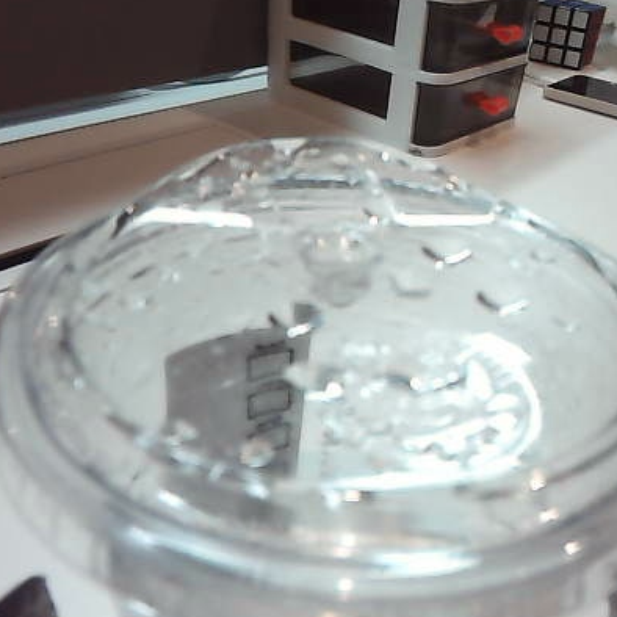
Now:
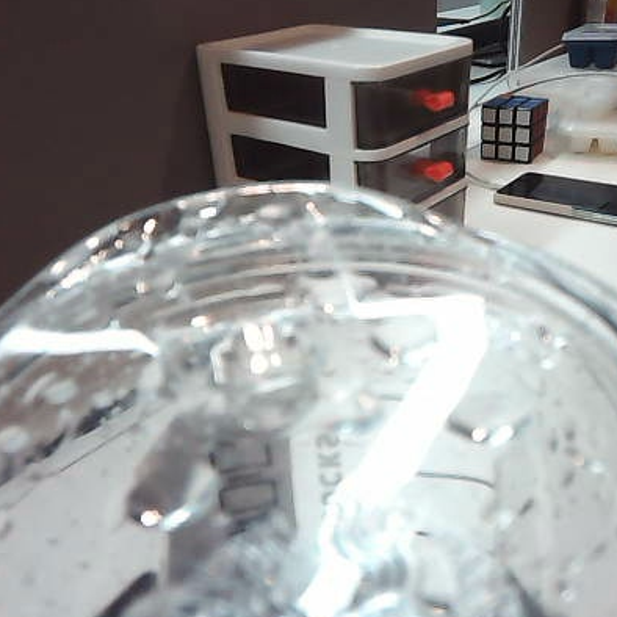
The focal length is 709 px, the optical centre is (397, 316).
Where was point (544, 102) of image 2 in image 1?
[601, 9]
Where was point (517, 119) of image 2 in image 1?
[573, 21]
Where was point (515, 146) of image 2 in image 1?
[567, 50]
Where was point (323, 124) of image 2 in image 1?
out of view
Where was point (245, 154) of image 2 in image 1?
out of view
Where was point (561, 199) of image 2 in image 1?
[613, 100]
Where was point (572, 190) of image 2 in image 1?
out of view
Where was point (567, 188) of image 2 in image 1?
out of view
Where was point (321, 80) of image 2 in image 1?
out of view
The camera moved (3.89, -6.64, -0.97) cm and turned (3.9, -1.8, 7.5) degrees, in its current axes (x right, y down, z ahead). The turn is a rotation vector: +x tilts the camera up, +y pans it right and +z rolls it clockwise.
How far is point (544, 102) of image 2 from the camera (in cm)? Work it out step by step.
Same point in image 1: (601, 9)
Lens distortion: small
Without the rotation = (601, 9) rotated by (-3.9, 1.8, -7.5) degrees = (581, 38)
Parallax in y = 38 - 102 = -64 px
Pixels from centre = 38 - 316 = -278 px
Depth = (focal length · move down - pixels from centre · move ahead) / parallax = (709 · (-6.64) - (-278) · (-0.97)) / (-64) = (-4707.76 - 269.66) / (-64) = -4977.42 / (-64) = 77.8 cm
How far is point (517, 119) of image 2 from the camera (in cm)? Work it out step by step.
Same point in image 1: (573, 21)
Lens distortion: small
Without the rotation = (573, 21) rotated by (-3.9, 1.8, -7.5) degrees = (555, 53)
Parallax in y = 53 - 119 = -66 px
Pixels from centre = 53 - 316 = -263 px
Depth = (focal length · move down - pixels from centre · move ahead) / parallax = (709 · (-6.64) - (-263) · (-0.97)) / (-66) = (-4707.76 - 255.11) / (-66) = -4962.87 / (-66) = 75.2 cm
